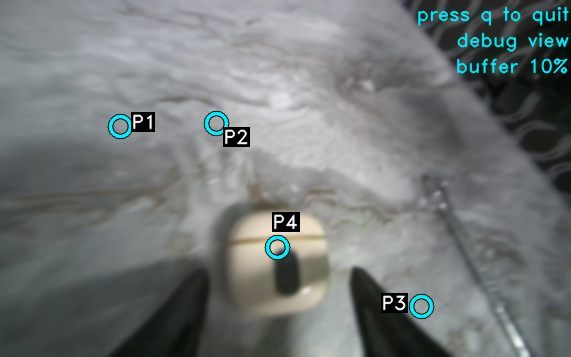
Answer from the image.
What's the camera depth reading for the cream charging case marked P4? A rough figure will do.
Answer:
about 91 mm
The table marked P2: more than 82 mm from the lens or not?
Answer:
yep
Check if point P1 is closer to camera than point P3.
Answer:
yep
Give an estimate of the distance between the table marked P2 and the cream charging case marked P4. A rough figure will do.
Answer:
about 89 mm
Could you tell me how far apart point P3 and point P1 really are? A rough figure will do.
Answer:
about 228 mm
